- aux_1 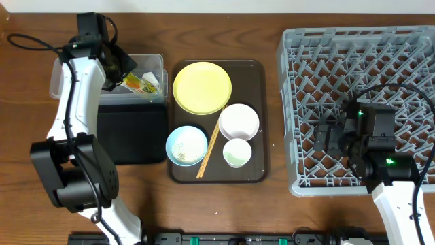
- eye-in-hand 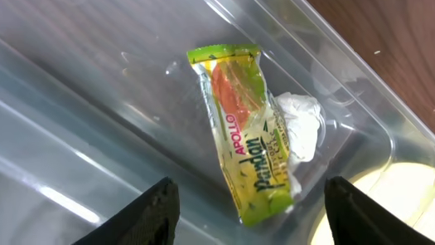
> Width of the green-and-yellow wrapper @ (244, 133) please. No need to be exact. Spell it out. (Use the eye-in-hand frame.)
Fifty-three millimetres.
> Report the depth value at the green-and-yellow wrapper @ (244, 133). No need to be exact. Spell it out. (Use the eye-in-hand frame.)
Two hundred millimetres.
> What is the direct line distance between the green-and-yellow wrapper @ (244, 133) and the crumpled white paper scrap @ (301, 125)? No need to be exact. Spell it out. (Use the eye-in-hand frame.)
Forty-six millimetres.
